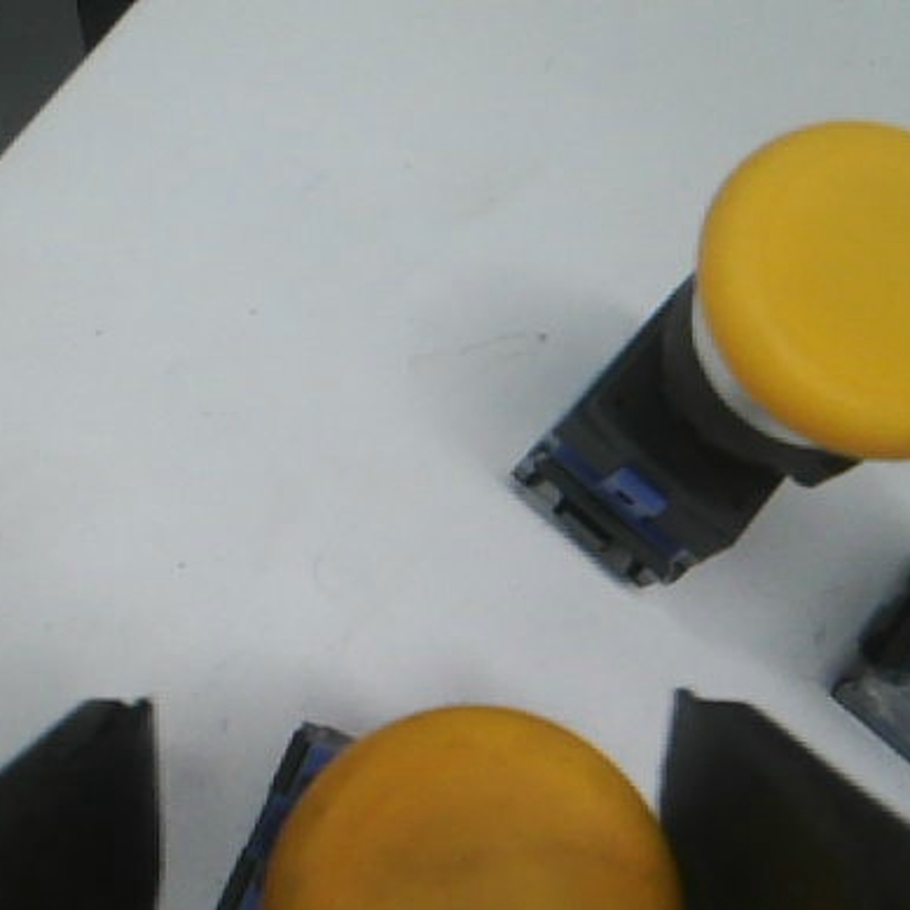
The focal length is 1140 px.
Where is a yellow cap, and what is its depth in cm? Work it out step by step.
Pixel: (869, 293)
Edge pixels: (869, 125), (869, 457)
Span in the image = 457 − 125 = 332 px
Real span ≈ 3.6 cm
Depth = focal length × real span ÷ span in the image = 1140 × 3.6 ÷ 332 = 12.4 cm
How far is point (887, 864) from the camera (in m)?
0.085
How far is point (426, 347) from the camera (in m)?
0.190
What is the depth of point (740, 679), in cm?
18.6
